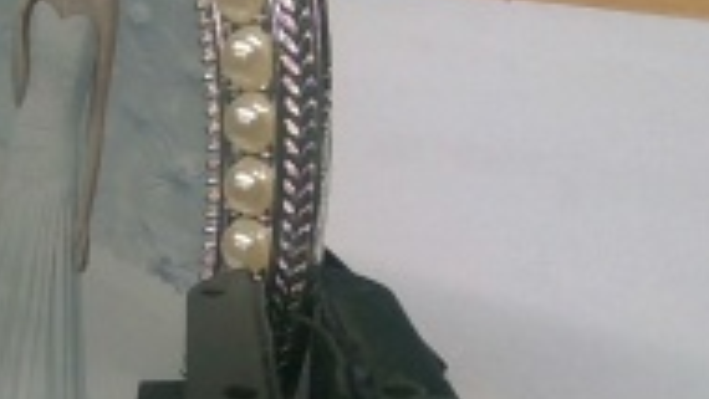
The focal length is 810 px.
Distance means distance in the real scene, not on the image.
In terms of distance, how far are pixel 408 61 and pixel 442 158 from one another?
0.074 meters

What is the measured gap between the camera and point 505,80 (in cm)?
34.2

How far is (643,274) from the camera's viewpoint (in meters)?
0.250

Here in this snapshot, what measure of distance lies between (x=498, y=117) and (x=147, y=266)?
0.218m

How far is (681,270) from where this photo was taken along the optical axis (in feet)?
0.821

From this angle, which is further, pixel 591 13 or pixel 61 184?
pixel 591 13

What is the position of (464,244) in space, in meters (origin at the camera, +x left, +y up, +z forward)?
(-0.033, -0.014, 0.262)

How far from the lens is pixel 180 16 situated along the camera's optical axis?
0.341 ft

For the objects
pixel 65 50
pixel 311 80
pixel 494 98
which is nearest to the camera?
pixel 311 80

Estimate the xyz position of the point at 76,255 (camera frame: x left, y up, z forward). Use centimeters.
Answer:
(4.8, -0.9, 13.5)

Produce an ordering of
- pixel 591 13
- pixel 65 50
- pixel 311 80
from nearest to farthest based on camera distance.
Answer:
1. pixel 311 80
2. pixel 65 50
3. pixel 591 13

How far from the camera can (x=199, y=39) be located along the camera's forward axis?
0.101 meters

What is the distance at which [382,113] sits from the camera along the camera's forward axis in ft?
1.067

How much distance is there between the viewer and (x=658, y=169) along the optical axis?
290mm

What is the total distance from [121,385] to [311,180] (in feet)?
0.180

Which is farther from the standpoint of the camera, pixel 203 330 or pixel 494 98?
pixel 494 98

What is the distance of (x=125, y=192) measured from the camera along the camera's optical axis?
0.406 feet

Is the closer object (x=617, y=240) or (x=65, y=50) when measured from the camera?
(x=65, y=50)

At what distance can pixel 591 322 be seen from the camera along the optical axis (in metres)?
0.235

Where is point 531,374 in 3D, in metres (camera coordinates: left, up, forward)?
(-0.045, -0.046, 0.219)

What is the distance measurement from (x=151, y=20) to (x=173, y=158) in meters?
0.019

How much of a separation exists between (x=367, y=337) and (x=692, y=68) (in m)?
0.293

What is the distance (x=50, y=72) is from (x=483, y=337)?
14.3cm
